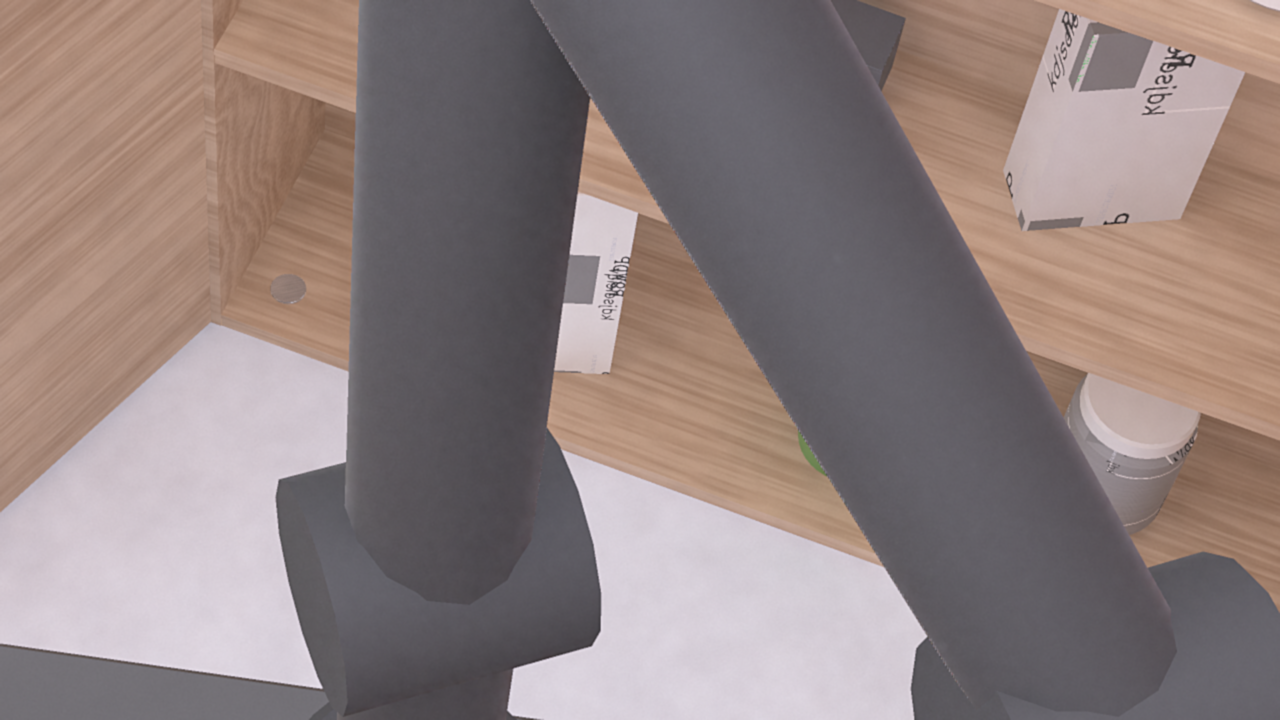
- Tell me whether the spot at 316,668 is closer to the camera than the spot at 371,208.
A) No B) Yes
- A
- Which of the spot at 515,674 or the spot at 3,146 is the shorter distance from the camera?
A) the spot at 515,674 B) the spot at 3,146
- B
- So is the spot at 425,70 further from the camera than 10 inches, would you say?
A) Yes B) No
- A
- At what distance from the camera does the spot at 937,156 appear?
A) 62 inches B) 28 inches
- A
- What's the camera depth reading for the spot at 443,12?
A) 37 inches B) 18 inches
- B
